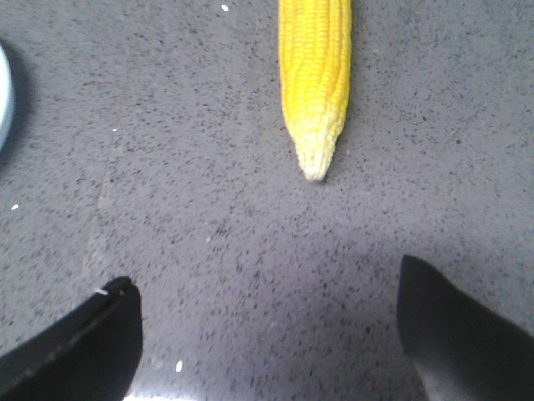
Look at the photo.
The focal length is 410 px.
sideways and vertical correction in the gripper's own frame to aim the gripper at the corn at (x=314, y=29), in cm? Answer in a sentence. It's 2.7 cm right and 7.5 cm up in the gripper's frame.
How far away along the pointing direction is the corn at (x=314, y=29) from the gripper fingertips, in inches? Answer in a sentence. To be level with the corn at (x=314, y=29), the gripper must still advance 7.2 in.
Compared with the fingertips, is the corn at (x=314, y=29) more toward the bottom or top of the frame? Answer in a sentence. The corn at (x=314, y=29) is nearer the top of the frame than the fingertips.
